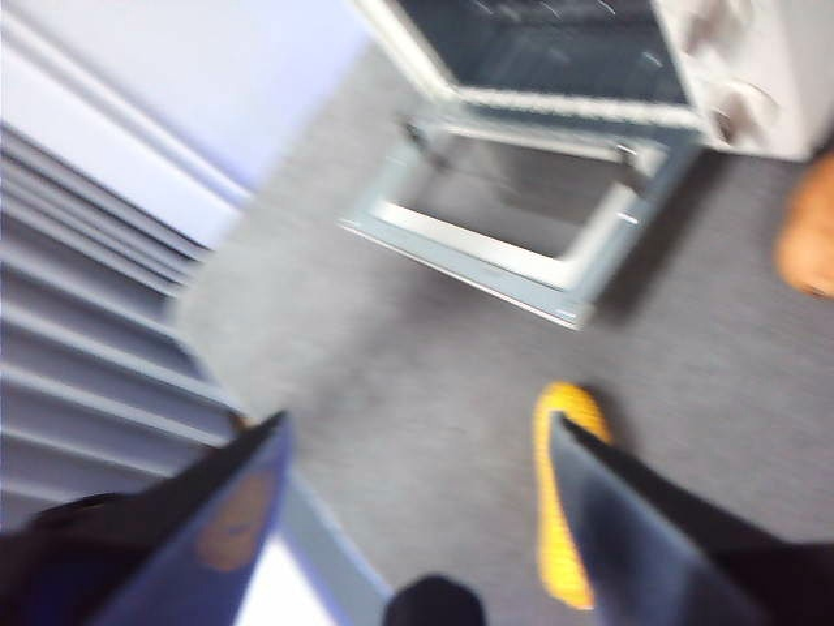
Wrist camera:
> Which of these is nearer to the robot's fingertips: the oven located at x=743, y=67 or the corn located at x=551, y=527?
[A] the corn [B] the oven
A
> In this picture, the potato located at x=811, y=240 is left of the gripper or right?
[A] left [B] right
B
> Tell me the distance from the camera to the potato located at x=811, y=240.
[A] 31.3 cm [B] 54.1 cm [C] 93.5 cm [D] 161.5 cm
A
